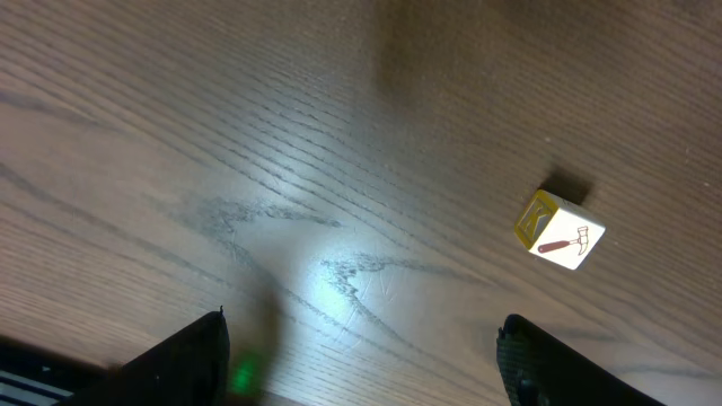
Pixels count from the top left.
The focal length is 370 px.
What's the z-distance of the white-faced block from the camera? Around 7.7 inches.
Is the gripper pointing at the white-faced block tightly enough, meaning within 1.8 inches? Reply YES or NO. NO.
